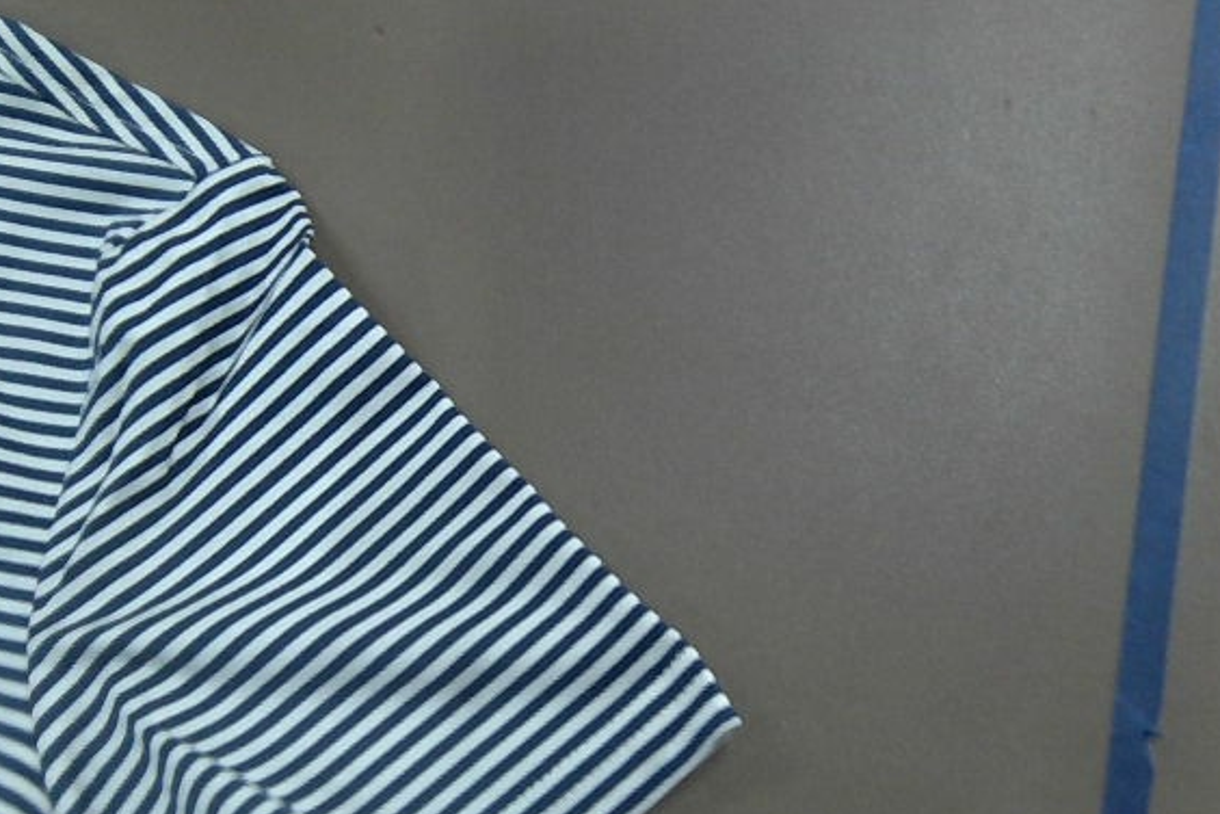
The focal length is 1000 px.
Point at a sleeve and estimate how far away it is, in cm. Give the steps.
Location: (353, 702)
Edge pixels: (54, 805), (479, 434)
Span in the image = √((479 - 54)² + (805 - 434)²) = 564 px
Physical span ≈ 12.8 cm
Distance = focal length × physical span / span in the image = 1000 × 12.8 / 564 = 22.7 cm
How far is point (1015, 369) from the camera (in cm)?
23.8
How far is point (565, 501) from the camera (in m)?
0.24
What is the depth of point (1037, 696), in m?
0.22
